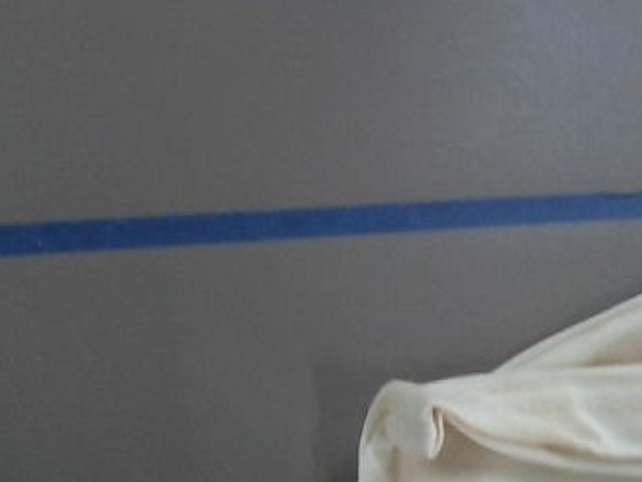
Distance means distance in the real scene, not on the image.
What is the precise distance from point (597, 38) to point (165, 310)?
0.568 feet

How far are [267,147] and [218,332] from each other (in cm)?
6.1

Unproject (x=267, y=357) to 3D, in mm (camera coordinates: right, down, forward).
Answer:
(-15, 34, 265)

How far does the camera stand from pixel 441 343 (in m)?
0.269

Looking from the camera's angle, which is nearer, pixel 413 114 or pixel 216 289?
pixel 216 289

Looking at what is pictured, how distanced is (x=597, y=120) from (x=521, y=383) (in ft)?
0.329

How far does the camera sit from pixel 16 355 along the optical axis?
0.857 ft

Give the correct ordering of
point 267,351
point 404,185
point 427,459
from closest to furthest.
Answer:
point 427,459, point 267,351, point 404,185

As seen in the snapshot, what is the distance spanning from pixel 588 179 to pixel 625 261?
3.0cm

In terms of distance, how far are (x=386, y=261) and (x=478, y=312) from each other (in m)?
0.032

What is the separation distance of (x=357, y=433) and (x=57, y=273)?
97 millimetres

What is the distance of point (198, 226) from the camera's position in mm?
278

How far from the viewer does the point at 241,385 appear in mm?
261

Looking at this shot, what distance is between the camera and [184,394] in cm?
26.0

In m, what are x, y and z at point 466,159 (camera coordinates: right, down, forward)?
(0.047, -0.026, 0.291)

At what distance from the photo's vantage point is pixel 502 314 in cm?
27.3

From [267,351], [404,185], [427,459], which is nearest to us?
[427,459]

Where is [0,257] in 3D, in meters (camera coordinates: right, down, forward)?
(-0.090, 0.005, 0.271)

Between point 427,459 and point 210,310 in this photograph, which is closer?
point 427,459

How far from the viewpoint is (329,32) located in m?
0.305

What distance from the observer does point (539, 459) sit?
242 millimetres

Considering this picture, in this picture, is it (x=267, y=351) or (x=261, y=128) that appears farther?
(x=261, y=128)

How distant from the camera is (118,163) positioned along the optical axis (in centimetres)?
28.4
